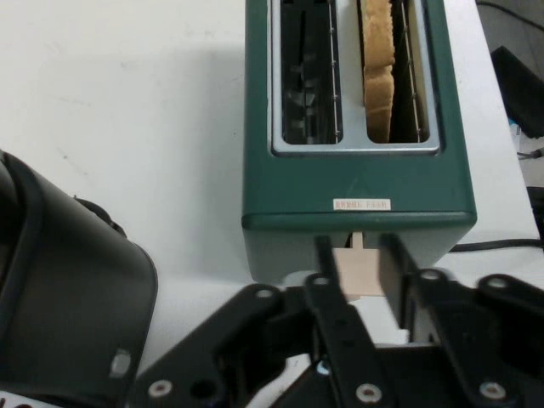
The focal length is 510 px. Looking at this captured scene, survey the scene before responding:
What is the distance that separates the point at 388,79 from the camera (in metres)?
0.27

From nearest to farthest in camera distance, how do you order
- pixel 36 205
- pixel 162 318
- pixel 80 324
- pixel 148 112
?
pixel 36 205
pixel 80 324
pixel 162 318
pixel 148 112

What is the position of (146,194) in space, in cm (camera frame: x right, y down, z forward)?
(-11.1, -0.8, 45.2)

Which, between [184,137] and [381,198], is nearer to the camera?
[381,198]

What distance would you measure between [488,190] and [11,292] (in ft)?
1.20

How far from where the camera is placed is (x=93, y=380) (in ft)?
1.05

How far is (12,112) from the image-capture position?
49.3cm

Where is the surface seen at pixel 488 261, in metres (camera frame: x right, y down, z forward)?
(0.171, 0.046, 0.412)

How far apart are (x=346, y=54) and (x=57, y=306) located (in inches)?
8.39

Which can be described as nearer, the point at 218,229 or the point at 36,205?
the point at 36,205

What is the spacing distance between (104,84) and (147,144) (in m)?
0.08

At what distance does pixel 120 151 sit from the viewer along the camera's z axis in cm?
47.1

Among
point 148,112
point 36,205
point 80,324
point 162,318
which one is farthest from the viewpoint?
point 148,112

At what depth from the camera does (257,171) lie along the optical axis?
10.84 inches

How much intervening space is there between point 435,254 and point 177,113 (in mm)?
283

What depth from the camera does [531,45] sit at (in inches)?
50.77

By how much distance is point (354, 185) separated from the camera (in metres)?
0.27

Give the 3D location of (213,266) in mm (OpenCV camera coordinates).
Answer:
(-48, 52, 423)

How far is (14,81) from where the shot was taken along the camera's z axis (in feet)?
1.67

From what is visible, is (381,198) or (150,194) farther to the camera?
(150,194)

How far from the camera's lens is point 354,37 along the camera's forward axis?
0.31 meters

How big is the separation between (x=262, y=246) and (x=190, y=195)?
0.17 m

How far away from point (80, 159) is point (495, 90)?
15.16 inches
